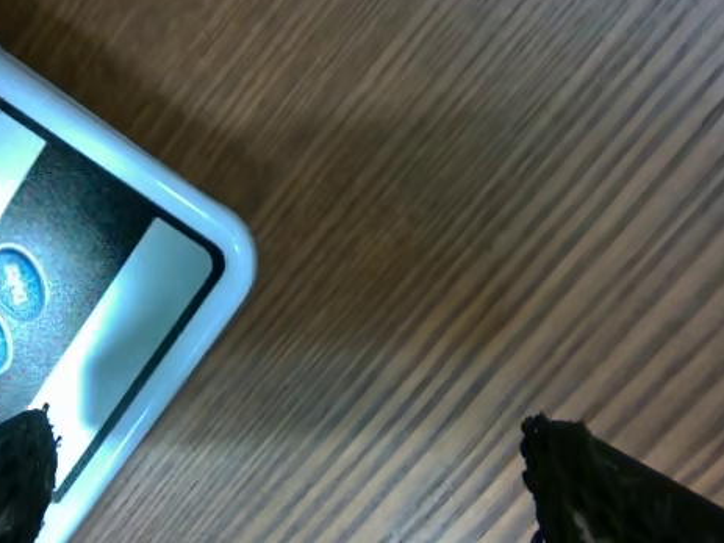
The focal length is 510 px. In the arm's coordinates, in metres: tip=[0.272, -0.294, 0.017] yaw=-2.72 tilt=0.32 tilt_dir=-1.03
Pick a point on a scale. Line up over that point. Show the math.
Scale: pixel (28, 269)
Where the gripper would land: (304, 387)
Gap right in the picture ≈ -0.053 m
Gap up in the picture ≈ 0.030 m
Picture right, in the arm's axes = (cos(yaw), sin(yaw)) = (cos(-2.72), sin(-2.72)) = (-0.912, -0.409)
Picture up, in the arm's axes = (-sin(yaw), cos(yaw)) = (0.409, -0.912)
Move = gap right × picture right + gap up × picture up = -0.053 × (-0.912, -0.409) + 0.030 × (0.409, -0.912) = (0.061, -0.006) m
Target = tip + move = (0.272, -0.294) + (0.061, -0.006) = (0.333, -0.300) m
Length of the move = √(0.061² + (-0.006)²) = 0.061 m
Lined up to begin with (within 0.02 m)? 0.061 ≥ 0.02, so no
